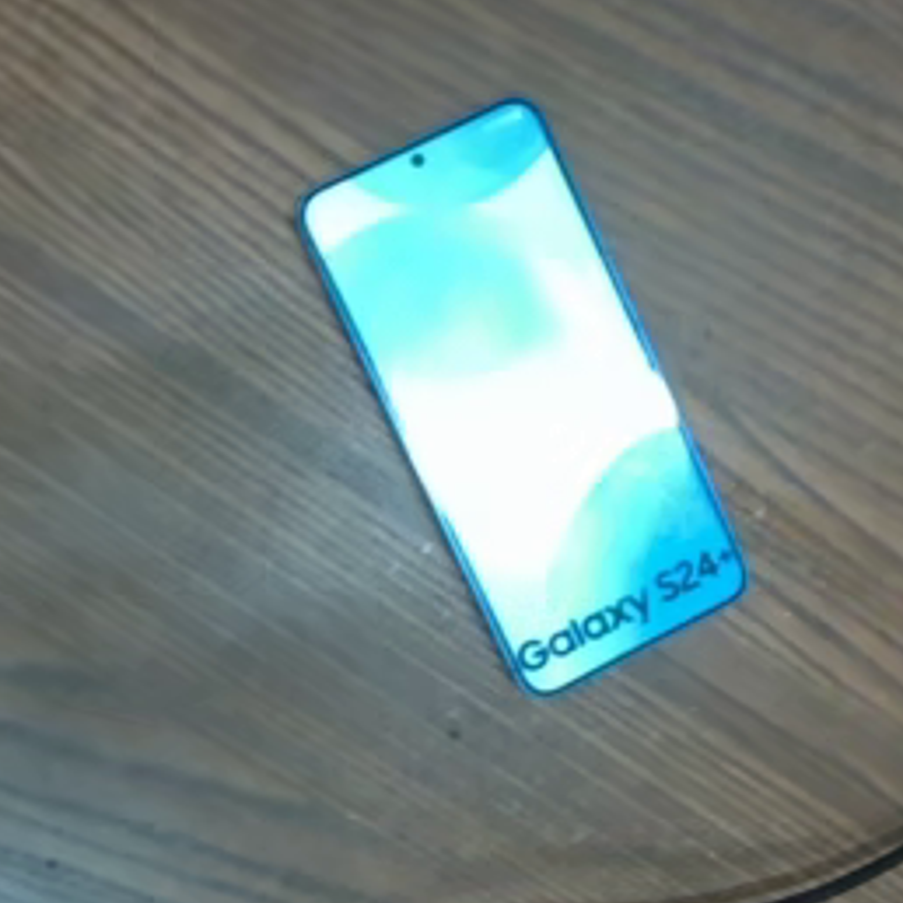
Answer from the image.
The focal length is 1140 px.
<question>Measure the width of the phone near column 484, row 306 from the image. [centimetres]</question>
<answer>roughly 7.5 centimetres</answer>
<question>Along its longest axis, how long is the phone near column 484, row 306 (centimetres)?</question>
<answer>About 15.4 centimetres.</answer>
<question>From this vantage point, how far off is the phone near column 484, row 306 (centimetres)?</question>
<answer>The depth is 31.6 centimetres.</answer>
